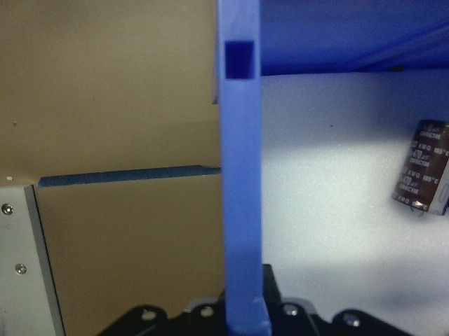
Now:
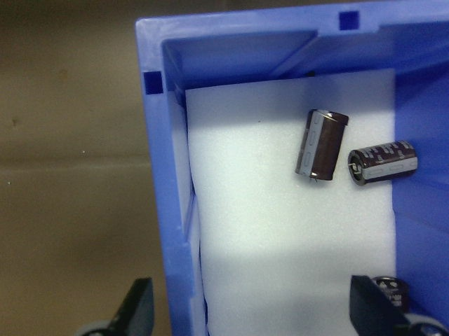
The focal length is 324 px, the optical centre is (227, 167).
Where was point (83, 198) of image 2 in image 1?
out of view
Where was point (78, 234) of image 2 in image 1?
out of view
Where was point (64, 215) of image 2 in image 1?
out of view
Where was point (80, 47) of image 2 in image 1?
out of view
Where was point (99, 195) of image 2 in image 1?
out of view
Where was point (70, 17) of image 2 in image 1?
out of view
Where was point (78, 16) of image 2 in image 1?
out of view
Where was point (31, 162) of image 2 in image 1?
out of view
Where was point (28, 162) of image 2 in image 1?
out of view
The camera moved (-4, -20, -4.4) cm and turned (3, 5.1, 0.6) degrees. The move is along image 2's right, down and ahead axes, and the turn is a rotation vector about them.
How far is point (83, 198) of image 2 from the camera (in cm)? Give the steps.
In image 1: out of view, so can't triangulate
Depth by eye ≈ 28.2 cm
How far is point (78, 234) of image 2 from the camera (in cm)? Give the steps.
In image 1: out of view, so can't triangulate
Depth by eye ≈ 28.5 cm
